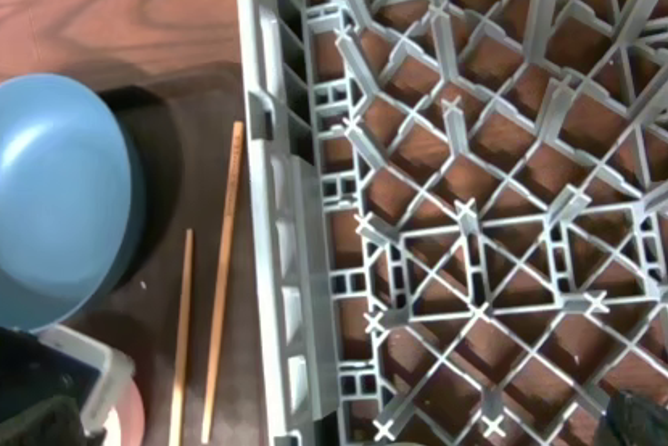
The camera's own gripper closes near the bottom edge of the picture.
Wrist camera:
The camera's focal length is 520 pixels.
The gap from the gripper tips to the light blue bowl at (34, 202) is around four hundred forty-four millimetres.
